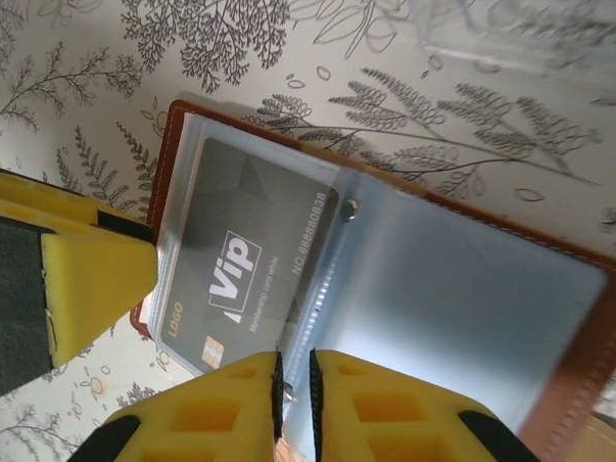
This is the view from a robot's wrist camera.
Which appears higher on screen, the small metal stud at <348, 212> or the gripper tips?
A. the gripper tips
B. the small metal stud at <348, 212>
B. the small metal stud at <348, 212>

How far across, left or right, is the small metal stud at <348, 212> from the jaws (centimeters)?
Right by 1.6 cm.

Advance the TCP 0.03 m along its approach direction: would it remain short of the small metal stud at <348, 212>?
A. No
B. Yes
B. Yes

